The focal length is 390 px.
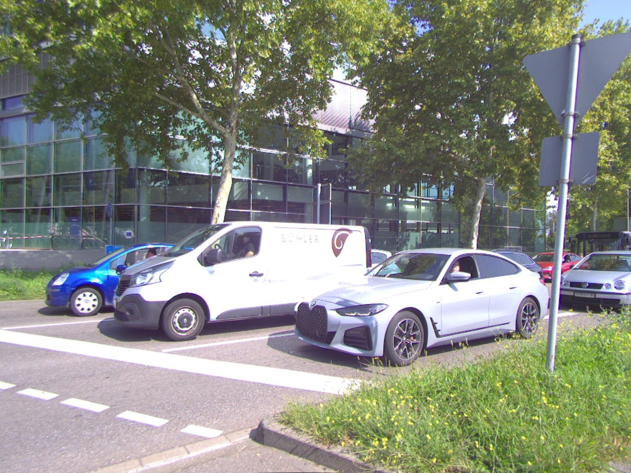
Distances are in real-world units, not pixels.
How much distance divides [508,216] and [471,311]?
52.2 meters

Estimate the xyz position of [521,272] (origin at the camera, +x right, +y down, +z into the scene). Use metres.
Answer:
(3.48, 0.58, 6.68)

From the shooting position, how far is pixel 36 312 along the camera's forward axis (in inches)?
316

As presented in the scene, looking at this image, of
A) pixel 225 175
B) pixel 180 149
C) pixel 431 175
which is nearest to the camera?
pixel 225 175

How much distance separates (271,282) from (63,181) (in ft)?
149

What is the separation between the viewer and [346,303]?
483cm

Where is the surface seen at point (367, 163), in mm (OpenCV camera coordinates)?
(2601, -3527, 19719)

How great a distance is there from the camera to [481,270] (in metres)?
6.01

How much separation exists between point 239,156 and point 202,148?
90.5 inches

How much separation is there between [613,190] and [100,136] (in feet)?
125

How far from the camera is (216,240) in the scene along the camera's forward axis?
21.2 ft

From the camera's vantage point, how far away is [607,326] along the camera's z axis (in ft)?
18.2

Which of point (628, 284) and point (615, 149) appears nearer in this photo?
point (628, 284)

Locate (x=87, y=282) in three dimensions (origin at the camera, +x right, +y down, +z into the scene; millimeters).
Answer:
(-4947, 964, 8257)

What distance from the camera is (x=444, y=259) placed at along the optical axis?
19.1 ft

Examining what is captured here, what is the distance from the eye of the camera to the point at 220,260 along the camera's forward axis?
6230mm

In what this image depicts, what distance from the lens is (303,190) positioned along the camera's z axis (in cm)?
3431

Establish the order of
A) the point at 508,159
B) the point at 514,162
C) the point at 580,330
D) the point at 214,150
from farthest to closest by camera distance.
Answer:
1. the point at 514,162
2. the point at 508,159
3. the point at 214,150
4. the point at 580,330

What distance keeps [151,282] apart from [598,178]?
30.3 m

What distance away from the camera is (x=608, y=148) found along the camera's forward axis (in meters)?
26.8

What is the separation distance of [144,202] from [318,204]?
10.6 metres

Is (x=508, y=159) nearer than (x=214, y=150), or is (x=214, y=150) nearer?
(x=214, y=150)

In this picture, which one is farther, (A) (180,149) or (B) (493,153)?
(B) (493,153)
